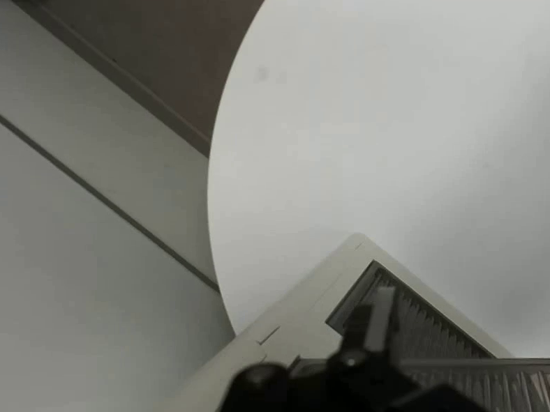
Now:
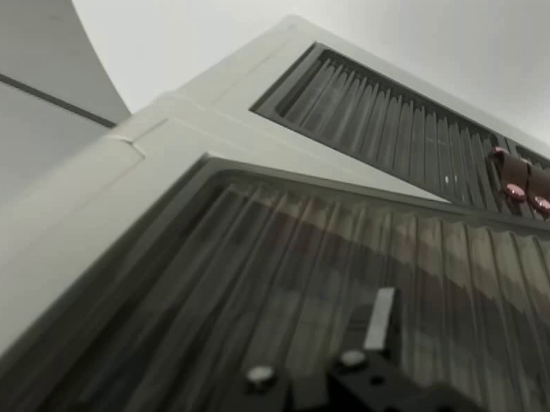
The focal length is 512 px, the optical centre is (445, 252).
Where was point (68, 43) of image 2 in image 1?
[171, 191]
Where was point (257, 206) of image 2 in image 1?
hidden
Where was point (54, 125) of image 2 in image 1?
[144, 258]
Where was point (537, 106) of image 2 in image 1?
[529, 336]
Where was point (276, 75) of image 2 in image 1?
[345, 291]
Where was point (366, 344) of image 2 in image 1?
on the gripper
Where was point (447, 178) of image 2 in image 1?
hidden
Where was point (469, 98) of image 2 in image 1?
[477, 318]
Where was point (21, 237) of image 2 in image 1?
[205, 407]
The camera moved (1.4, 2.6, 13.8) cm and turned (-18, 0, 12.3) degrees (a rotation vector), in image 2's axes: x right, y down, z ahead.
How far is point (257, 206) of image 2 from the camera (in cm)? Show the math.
In image 1: hidden, so can't triangulate
Depth by eye ≈ 24.0 cm
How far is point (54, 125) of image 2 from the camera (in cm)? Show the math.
In image 1: (144, 258)
Lens distortion: small
Corrected for the turn = (144, 258) rotated by (18, 0, -12.3) degrees = (127, 161)
Shift in x = 127 - 54 = 73 px
Pixels from centre = 127 - 445 = -318 px
Depth = (focal length × move right - pixels from centre × move ahead) / shift = (512 × 1.4 - (-318) × 13.8) / 73 = (716.8 - (-4388.4)) / 73 = 5105.2 / 73 = 69.9 cm
